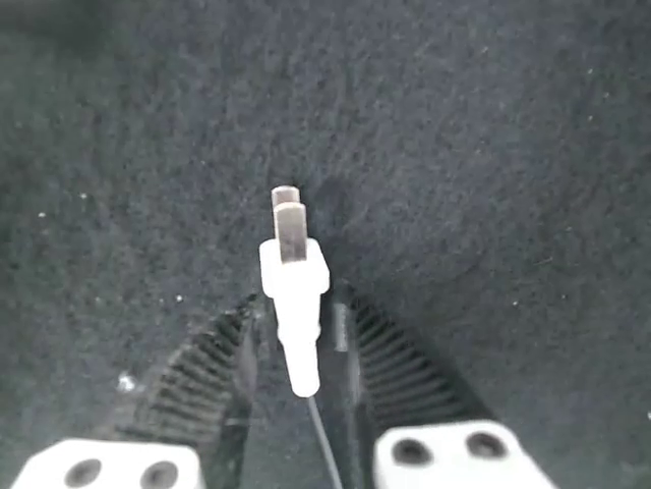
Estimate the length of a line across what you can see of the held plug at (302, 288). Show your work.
Physical size ≈ 1.4 cm
Edge pixels: (272, 298), (329, 281)
Size in the image = √((329 − 272)² + (298 − 281)²) = 59 px
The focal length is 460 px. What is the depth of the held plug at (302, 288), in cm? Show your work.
Distance = focal length × physical size / size in the image = 460 × 1.4 / 59 = 10.9 cm
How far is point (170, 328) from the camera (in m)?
0.124
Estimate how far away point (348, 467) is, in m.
0.140
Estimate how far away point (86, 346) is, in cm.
12.5
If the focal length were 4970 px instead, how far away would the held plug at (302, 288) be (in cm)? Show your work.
Distance = focal length × physical size / size in the image = 4970 × 1.4 / 59 = 117.9 cm
